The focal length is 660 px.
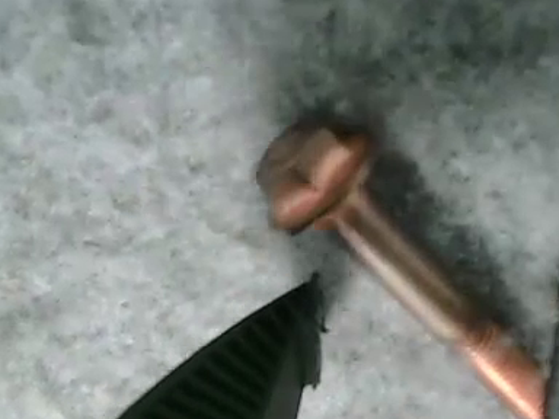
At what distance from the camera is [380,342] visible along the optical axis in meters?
0.12

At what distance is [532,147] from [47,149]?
0.08 metres

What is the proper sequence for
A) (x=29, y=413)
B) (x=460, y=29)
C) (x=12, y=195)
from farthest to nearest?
(x=29, y=413) → (x=12, y=195) → (x=460, y=29)

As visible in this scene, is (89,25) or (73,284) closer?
(89,25)

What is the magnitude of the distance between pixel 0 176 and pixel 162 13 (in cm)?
4.2

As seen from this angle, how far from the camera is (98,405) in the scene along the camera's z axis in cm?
13.6

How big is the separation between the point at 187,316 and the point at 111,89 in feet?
0.14

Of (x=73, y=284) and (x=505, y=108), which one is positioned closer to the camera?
(x=505, y=108)

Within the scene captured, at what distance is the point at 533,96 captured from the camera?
91 millimetres

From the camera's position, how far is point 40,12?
0.334 feet

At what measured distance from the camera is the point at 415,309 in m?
0.11

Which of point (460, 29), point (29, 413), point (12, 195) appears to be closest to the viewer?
point (460, 29)

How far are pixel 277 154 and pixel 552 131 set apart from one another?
4.1cm

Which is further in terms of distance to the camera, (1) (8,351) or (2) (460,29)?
(1) (8,351)

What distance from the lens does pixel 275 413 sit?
0.346ft

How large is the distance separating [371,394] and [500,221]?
4.4 cm

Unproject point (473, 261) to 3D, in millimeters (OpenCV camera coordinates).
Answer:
(32, 9, 106)

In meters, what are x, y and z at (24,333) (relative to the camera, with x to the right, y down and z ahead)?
(-0.049, 0.024, 0.131)

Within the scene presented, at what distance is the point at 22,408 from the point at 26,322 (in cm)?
2.3

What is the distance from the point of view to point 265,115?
103mm

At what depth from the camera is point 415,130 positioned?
0.321 ft

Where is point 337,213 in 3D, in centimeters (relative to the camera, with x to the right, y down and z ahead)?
(0.9, 0.1, 10.5)

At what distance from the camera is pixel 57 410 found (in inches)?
5.47
